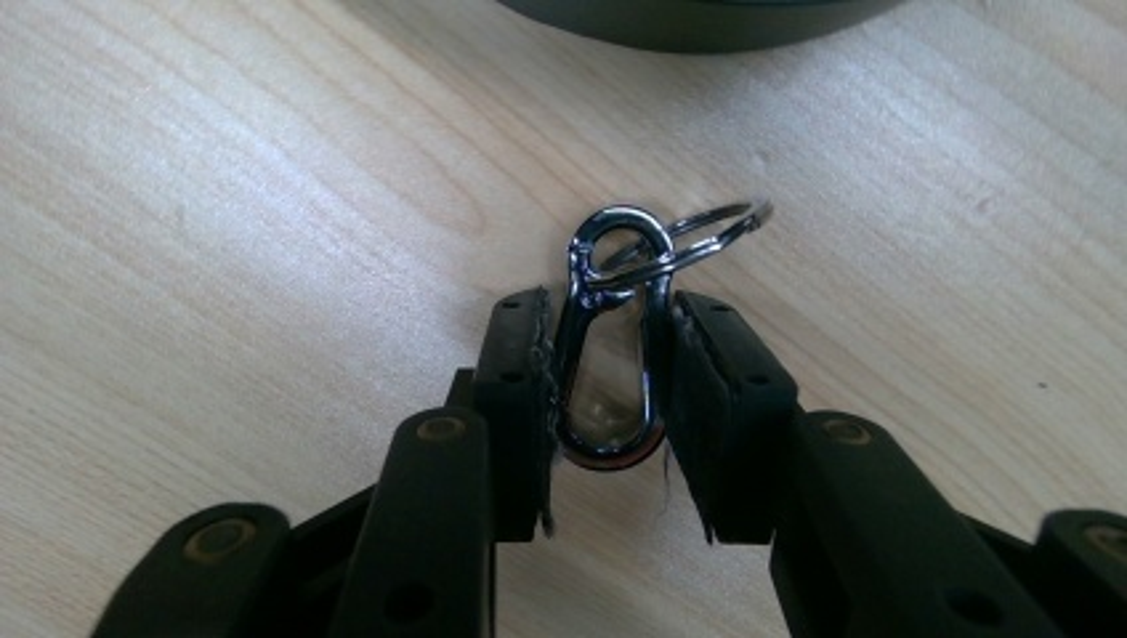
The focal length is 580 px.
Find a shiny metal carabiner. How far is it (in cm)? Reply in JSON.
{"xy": [594, 299], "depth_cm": 8.8}
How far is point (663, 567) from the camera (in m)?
0.121
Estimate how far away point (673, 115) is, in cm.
10.1
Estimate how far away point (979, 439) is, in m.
0.115
